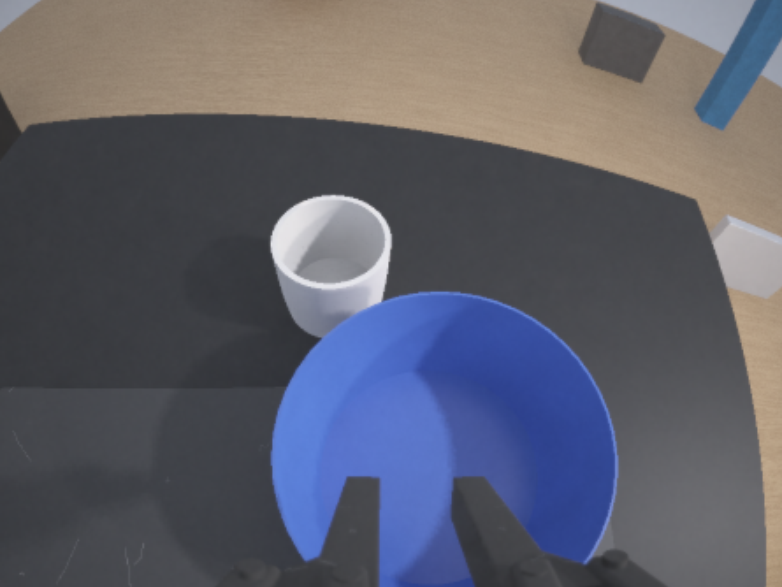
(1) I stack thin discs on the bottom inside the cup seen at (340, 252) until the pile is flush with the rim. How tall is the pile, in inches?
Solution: 2
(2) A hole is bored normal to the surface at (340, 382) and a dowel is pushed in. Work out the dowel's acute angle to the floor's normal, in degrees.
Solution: 72
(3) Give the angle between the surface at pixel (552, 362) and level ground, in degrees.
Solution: 85
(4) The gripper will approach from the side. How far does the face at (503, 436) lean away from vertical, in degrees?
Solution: 90
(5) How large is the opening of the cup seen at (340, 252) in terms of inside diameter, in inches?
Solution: 2
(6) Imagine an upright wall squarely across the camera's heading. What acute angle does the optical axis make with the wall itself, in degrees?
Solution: 32
